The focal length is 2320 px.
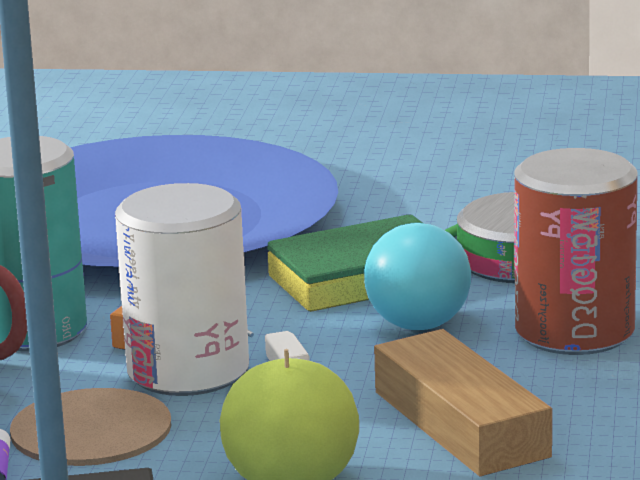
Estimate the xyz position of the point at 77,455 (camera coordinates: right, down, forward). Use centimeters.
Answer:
(-13.6, 12.1, 129.9)

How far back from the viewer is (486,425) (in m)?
1.257

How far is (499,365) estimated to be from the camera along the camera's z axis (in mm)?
1399

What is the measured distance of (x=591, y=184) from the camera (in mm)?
1369

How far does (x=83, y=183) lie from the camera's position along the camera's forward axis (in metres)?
1.697

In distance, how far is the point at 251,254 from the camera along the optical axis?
157.8cm

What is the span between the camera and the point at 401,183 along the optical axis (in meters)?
1.696

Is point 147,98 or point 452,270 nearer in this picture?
point 452,270

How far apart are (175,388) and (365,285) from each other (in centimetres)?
14.7

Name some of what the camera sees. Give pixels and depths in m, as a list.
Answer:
- coaster (99, 426): 1.332 m
- can (575, 250): 1.379 m

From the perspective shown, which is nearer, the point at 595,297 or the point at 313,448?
the point at 313,448

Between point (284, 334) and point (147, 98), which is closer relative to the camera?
point (284, 334)

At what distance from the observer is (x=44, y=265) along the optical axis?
45.38 inches

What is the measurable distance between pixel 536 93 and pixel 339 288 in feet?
1.482

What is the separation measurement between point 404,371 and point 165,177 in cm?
43.3

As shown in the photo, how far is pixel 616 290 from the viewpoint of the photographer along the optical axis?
1.397 meters

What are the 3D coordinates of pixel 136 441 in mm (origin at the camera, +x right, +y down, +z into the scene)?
(-104, 114, 1313)

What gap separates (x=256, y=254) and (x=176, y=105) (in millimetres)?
335
